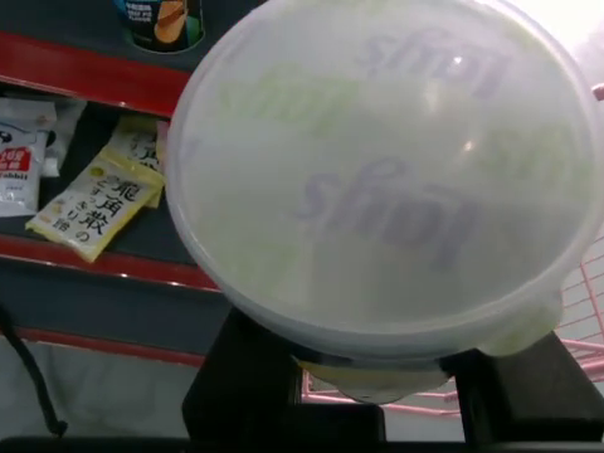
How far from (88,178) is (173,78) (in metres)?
0.468

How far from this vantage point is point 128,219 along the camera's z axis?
71.8cm

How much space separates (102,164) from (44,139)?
9.7 cm

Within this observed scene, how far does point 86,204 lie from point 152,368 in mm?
552

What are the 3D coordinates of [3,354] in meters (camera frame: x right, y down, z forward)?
(-0.719, 0.310, 1.067)

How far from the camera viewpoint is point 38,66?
36.6cm

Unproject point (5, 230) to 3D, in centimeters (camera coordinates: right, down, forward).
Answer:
(-47.0, 0.7, 70.2)

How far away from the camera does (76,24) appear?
14.09 inches

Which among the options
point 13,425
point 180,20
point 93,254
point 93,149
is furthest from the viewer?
point 13,425

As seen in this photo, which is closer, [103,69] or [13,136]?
[103,69]

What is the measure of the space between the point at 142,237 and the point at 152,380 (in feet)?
1.718

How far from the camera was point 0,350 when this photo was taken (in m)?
1.071

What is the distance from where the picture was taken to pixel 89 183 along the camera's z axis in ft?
2.429

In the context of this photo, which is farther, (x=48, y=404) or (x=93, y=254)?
(x=48, y=404)

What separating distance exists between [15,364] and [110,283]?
286 mm

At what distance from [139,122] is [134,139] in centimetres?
4.0

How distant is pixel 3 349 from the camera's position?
1073 mm

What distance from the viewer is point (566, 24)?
2.433 meters

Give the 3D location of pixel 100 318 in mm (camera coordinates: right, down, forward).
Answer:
(-480, 223, 1036)

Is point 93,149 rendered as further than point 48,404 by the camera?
No

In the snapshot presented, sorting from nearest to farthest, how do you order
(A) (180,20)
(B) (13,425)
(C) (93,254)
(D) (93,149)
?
(A) (180,20), (C) (93,254), (D) (93,149), (B) (13,425)

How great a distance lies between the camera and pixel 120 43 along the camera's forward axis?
352mm

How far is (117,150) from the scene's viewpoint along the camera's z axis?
788mm
